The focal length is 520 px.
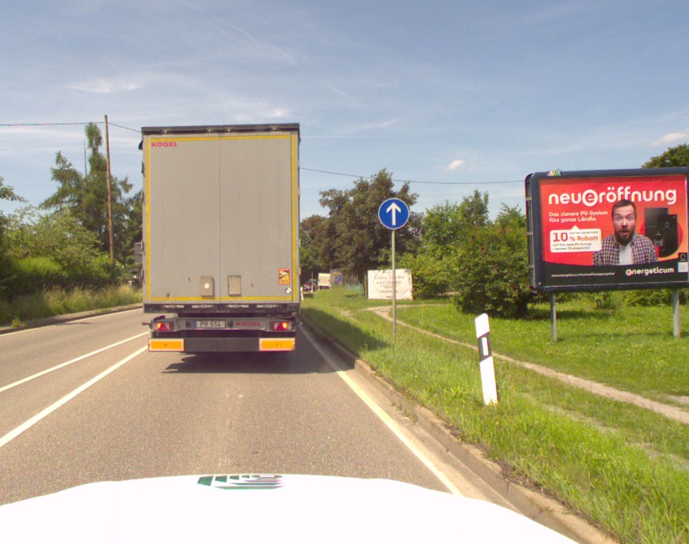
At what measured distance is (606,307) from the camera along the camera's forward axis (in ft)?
78.1

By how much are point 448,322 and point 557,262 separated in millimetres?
5825

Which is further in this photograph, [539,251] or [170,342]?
[539,251]

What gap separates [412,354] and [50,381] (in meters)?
5.64

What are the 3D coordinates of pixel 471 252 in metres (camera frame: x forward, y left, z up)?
(21.35, -4.51, 0.70)

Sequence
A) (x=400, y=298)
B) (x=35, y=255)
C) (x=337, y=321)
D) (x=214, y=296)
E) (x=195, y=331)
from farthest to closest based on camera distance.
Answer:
(x=400, y=298) → (x=35, y=255) → (x=337, y=321) → (x=195, y=331) → (x=214, y=296)

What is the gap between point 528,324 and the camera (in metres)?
17.3

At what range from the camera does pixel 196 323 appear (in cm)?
823

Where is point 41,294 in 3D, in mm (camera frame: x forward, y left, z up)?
(19546, 12701, -906)

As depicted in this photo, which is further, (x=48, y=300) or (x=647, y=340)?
(x=48, y=300)

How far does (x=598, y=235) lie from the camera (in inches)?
550

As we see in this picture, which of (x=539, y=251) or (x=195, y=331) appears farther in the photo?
(x=539, y=251)

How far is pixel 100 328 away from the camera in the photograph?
15.5m

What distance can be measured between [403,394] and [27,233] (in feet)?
76.1

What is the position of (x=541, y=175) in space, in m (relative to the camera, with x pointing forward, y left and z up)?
(13.62, -4.40, 2.25)

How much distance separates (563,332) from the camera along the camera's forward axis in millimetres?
15519

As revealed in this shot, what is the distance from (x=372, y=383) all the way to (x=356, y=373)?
0.89 m

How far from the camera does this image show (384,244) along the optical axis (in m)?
36.9

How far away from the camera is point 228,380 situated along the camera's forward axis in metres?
7.65

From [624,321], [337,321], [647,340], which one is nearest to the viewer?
[647,340]

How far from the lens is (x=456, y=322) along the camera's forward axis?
18827 millimetres

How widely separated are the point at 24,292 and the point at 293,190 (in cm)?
1627

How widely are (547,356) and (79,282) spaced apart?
2218cm
